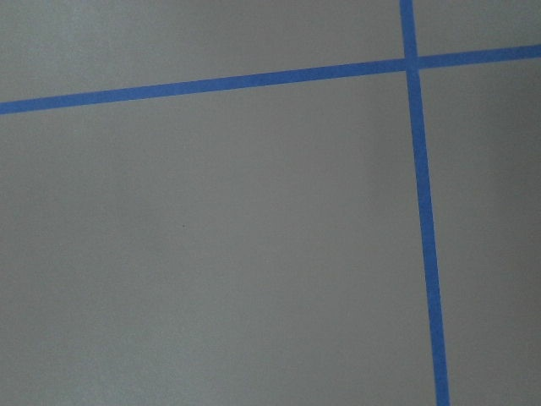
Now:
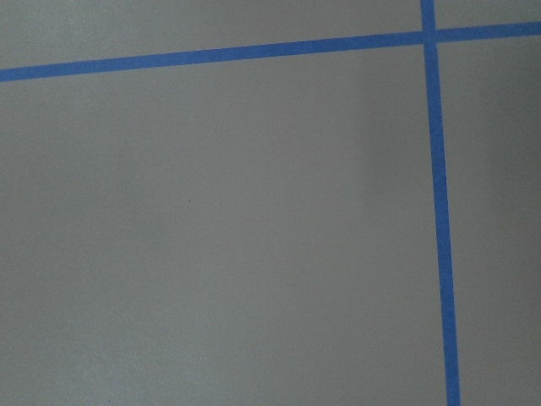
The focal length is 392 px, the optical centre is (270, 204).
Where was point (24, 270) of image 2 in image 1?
[24, 295]
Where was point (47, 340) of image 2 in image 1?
[47, 364]
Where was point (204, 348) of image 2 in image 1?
[199, 370]
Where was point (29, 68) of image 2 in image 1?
[28, 101]
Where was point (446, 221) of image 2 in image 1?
[434, 241]
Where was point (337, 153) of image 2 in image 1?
[325, 177]
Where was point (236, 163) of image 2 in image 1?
[227, 188]
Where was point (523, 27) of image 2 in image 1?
[503, 52]
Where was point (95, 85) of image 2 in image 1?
[92, 115]
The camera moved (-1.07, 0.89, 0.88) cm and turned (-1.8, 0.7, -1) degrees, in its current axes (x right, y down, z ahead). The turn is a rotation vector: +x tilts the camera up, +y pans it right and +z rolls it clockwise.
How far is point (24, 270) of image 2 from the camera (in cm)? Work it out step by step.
Same point in image 1: (24, 295)
Lens distortion: small
Corrected for the turn = (24, 295) rotated by (1.8, -0.7, 1) degrees = (17, 278)
Parallax in y = 278 - 270 = 8 px, too small to triangulate
Estimated depth: about 31.5 cm
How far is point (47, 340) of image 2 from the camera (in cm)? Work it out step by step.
Same point in image 1: (47, 364)
Lens distortion: small
Corrected for the turn = (47, 364) rotated by (1.8, -0.7, 1) degrees = (41, 347)
Parallax in y = 347 - 340 = 7 px, too small to triangulate
Estimated depth: about 31.6 cm
